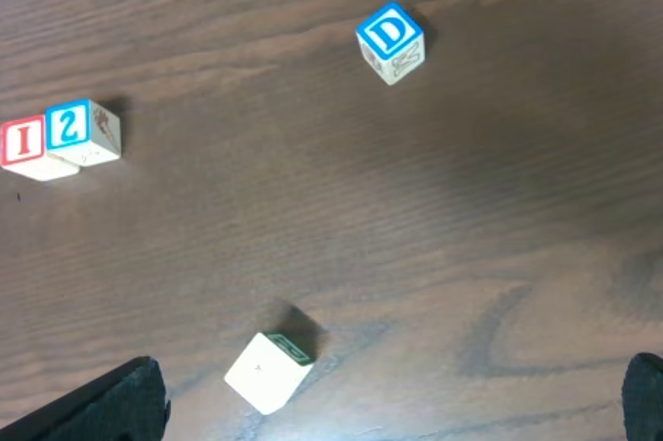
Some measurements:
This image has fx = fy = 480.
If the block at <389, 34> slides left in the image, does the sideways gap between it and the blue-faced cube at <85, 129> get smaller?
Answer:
yes
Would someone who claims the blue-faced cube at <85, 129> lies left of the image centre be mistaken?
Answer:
no
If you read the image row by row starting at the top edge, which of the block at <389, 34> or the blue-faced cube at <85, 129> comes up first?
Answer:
the block
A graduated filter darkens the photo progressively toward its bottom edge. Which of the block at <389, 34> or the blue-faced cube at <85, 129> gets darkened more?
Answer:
the blue-faced cube
